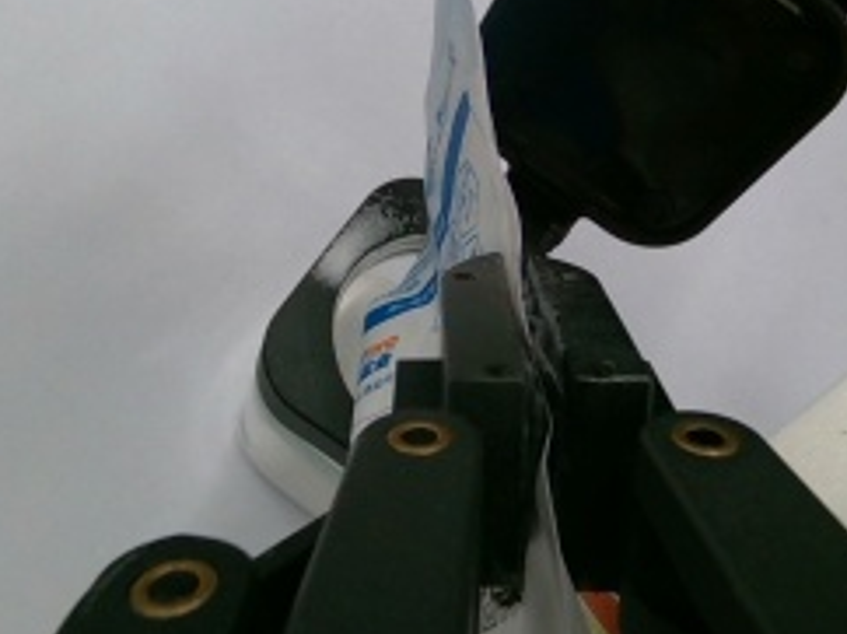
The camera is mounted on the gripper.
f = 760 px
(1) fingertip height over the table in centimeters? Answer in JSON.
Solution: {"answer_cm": 14.8}
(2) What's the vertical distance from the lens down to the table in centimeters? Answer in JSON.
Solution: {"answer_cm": 24.3}
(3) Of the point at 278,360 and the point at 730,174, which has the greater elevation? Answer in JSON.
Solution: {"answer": "point at 730,174"}
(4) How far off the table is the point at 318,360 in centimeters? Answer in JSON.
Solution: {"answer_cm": 8.1}
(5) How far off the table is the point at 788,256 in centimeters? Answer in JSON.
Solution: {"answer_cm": 0.0}
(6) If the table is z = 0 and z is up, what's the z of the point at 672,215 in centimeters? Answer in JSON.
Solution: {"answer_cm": 10.5}
